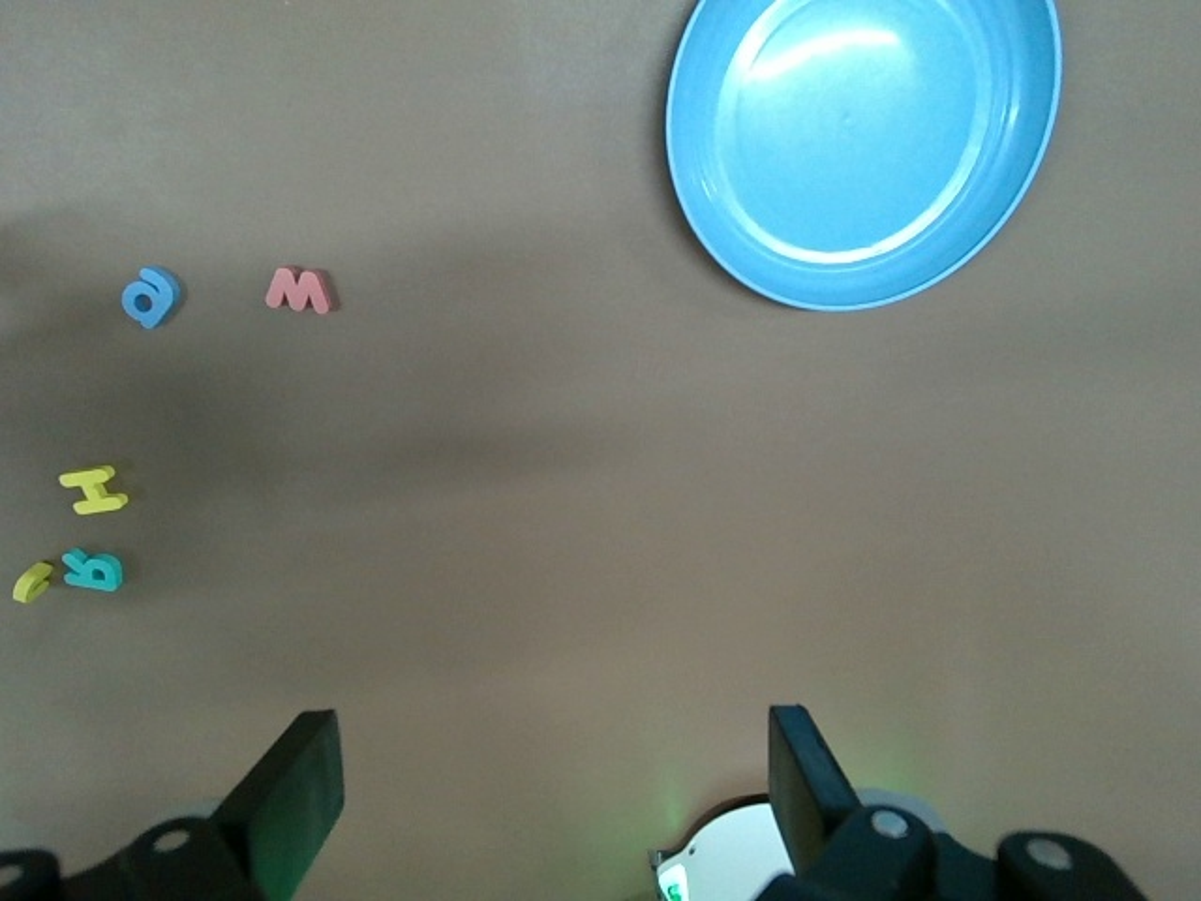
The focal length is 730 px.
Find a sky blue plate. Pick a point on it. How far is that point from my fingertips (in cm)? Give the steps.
Where the fingertips would meet: at (557, 717), depth ≈ 16.4 cm
Sky blue plate: at (864, 143), depth ≈ 38.3 cm
Forward = object depth − fingertip depth = 38.3 − 16.4 = 21.9 cm
Right of the fingertips ≈ 14.8 cm
Down from the fingertips ≈ -22.4 cm
Total distance = √(forward² + right² + down²) = √(21.9² + 14.8² + (-22.4)²) = 34.6 cm
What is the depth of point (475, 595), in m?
0.509
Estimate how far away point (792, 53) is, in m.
0.366
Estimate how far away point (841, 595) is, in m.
0.510
